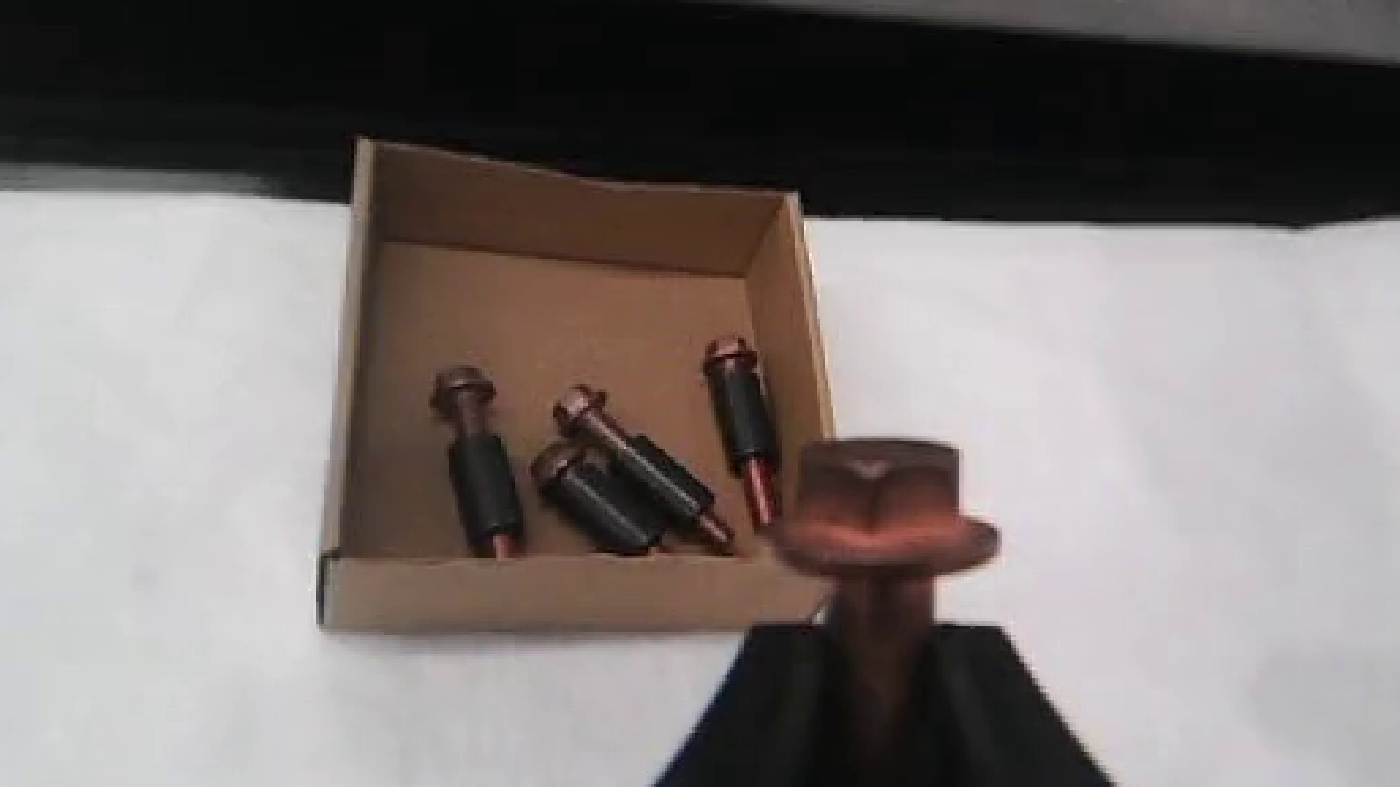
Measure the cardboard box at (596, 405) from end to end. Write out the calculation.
True size ≈ 14.9 cm
Opposite edges: (338, 384), (832, 425)
Size in pixels = √((832 − 338)² + (425 − 384)²) = 496 px
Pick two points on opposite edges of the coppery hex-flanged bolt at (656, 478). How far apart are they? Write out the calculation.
True size ≈ 7.5 cm
Opposite edges: (562, 394), (731, 545)
Size in pixels = √((731 − 562)² + (545 − 394)²) = 227 px
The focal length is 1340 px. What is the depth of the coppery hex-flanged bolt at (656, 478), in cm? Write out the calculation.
Distance from the camera = focal length × true size ÷ size in pixels = 1340 × 7.5 ÷ 227 = 44.3 cm
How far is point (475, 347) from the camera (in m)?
0.463
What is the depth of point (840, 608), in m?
0.110
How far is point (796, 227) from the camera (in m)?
0.478
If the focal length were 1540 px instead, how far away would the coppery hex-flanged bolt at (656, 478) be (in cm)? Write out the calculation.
Distance from the camera = focal length × true size ÷ size in pixels = 1540 × 7.5 ÷ 227 = 50.9 cm
